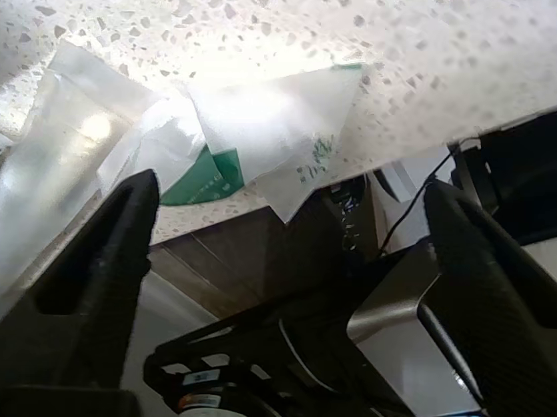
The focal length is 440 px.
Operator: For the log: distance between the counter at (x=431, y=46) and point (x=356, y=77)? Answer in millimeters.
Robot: A string stretched from the counter at (x=431, y=46) to point (x=356, y=77) would measure 25 mm.
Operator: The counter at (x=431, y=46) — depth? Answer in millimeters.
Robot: The distance between the camera and the counter at (x=431, y=46) comes out to 140 mm.
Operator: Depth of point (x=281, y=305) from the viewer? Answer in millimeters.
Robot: From the lens, point (x=281, y=305) is about 362 mm away.
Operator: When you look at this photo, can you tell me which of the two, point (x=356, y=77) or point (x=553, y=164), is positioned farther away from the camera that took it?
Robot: Of the two, point (x=356, y=77) and point (x=553, y=164), the farther is point (x=553, y=164).
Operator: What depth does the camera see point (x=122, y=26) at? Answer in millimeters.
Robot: From the lens, point (x=122, y=26) is about 137 mm away.
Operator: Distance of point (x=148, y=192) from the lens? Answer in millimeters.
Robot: The depth of point (x=148, y=192) is 109 mm.
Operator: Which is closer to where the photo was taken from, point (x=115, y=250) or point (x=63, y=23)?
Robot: Of the two, point (x=115, y=250) and point (x=63, y=23), the one nearest the camera is point (x=115, y=250).
